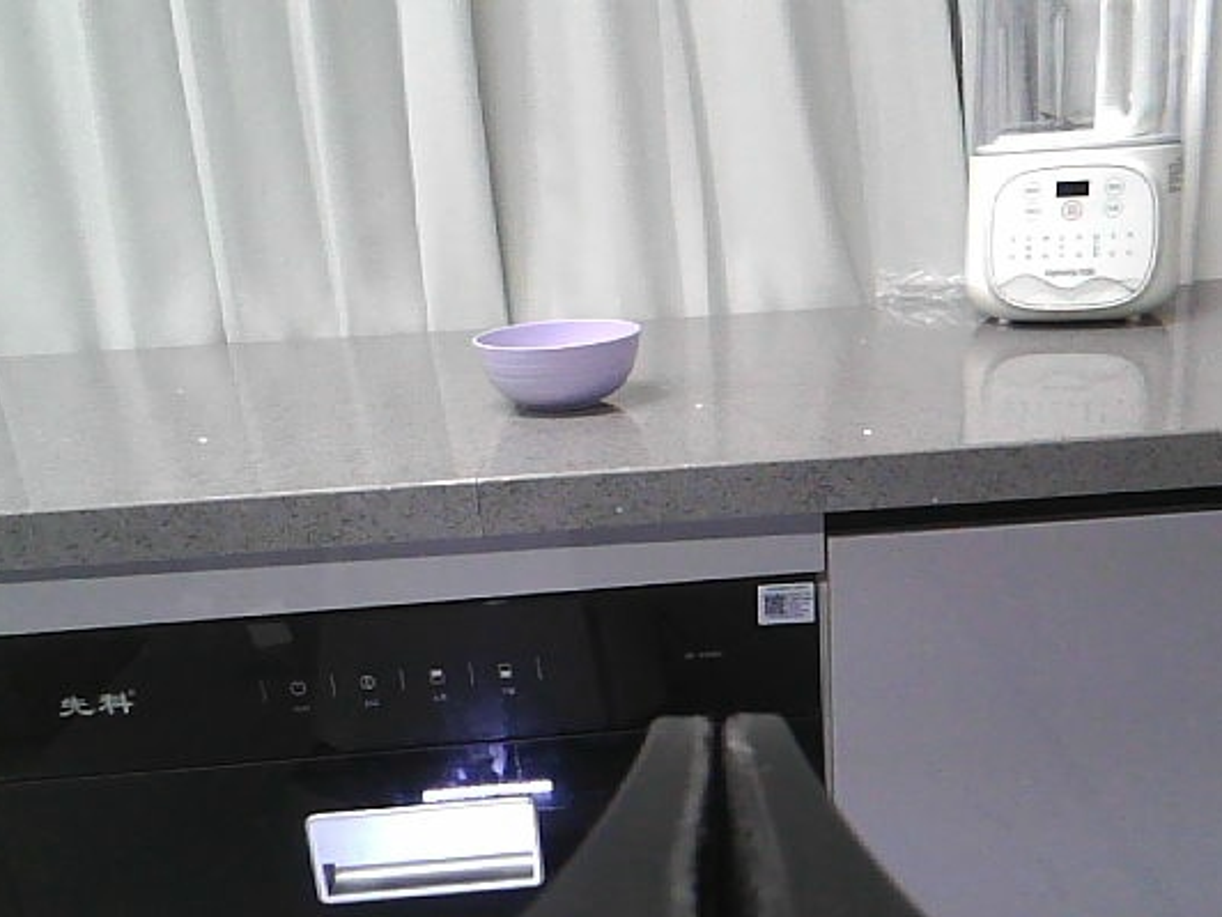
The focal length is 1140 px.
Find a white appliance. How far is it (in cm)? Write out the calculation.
Position in the image: (1076, 171)
Opposite edges: (970, 156), (1181, 163)
Apparent size = √((1181 − 970)² + (163 − 156)²) = 211 px
Real size ≈ 19.2 cm
Depth = focal length × real size / apparent size = 1140 × 19.2 / 211 = 103.7 cm
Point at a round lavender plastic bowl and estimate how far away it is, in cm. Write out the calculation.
Position in the image: (566, 361)
Opposite edges: (485, 365), (632, 365)
Apparent size = 632 − 485 = 147 px
Real size ≈ 11.2 cm
Depth = focal length × real size / apparent size = 1140 × 11.2 / 147 = 86.9 cm
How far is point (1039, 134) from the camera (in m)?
1.091
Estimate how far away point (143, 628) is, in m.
0.772
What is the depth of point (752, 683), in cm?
81.1
